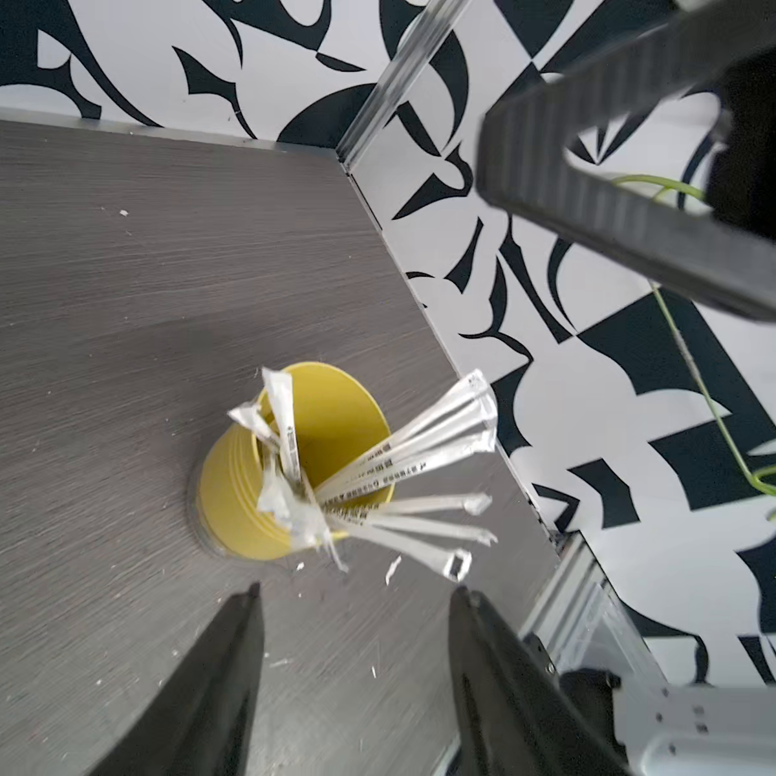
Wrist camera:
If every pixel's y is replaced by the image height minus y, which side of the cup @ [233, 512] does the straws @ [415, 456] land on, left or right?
Right
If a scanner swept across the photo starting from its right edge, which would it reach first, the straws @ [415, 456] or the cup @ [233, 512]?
The straws
